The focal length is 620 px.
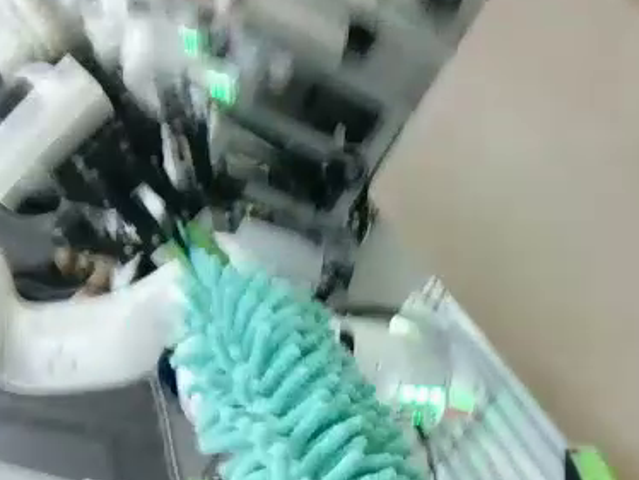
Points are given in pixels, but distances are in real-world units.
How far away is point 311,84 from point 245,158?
45.3cm

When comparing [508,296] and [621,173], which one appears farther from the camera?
[508,296]

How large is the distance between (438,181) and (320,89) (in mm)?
1856

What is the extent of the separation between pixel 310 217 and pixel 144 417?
211.5 centimetres

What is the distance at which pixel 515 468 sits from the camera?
726mm

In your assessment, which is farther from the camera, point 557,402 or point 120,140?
point 557,402

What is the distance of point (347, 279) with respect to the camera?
2.51m

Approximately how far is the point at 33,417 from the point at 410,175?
129.19 inches

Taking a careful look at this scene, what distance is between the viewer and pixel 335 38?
2787mm

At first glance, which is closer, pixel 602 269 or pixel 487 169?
pixel 602 269

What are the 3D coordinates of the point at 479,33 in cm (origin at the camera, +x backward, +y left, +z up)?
(-84.2, -22.7, 30.5)

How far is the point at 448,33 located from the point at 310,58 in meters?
0.64

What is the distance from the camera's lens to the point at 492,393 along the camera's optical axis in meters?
0.80

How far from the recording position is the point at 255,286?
12.37 inches

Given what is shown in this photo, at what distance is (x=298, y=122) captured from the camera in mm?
2349

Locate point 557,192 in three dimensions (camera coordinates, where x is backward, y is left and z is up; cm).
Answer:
(-63.6, -25.9, 5.5)

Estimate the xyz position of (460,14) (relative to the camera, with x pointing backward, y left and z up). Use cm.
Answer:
(-268.2, -63.4, 105.8)

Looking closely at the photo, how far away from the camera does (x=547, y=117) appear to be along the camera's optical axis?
683mm

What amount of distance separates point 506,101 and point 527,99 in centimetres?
3.7

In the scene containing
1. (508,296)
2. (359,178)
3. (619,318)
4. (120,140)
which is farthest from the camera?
(359,178)

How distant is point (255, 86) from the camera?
210.0 centimetres

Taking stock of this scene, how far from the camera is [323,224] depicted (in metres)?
2.47

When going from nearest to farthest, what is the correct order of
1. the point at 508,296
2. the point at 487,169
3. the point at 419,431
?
the point at 508,296 → the point at 487,169 → the point at 419,431
